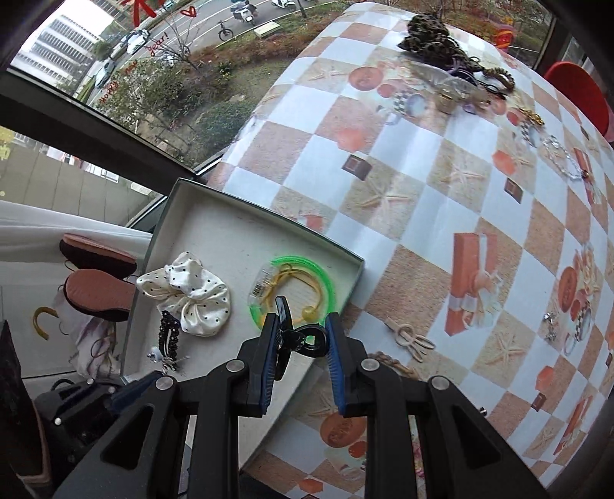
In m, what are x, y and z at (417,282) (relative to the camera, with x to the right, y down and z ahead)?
(0.104, 0.018, 0.191)

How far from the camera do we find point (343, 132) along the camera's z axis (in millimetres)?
219

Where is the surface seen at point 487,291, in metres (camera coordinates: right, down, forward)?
(0.175, 0.028, 0.169)

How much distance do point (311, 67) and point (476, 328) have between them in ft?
1.191

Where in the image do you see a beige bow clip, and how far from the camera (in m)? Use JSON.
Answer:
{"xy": [411, 338], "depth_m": 0.184}

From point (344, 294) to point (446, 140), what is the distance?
196mm

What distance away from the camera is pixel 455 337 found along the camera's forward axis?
174 millimetres

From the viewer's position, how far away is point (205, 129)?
1.176 m

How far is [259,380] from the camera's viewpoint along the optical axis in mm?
75

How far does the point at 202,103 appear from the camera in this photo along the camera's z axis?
121.9 centimetres

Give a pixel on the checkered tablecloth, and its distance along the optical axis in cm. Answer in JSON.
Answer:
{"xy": [403, 230], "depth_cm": 19.8}

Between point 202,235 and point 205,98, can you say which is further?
point 205,98

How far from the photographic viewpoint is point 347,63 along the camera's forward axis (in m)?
0.225

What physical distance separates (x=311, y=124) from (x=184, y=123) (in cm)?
148.1

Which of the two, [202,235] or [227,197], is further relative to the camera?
[202,235]

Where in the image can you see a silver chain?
[564, 157]

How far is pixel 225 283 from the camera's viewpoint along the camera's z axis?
232mm

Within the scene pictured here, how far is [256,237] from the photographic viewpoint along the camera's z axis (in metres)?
0.229

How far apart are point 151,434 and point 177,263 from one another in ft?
0.643

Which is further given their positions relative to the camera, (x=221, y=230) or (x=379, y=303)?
(x=221, y=230)
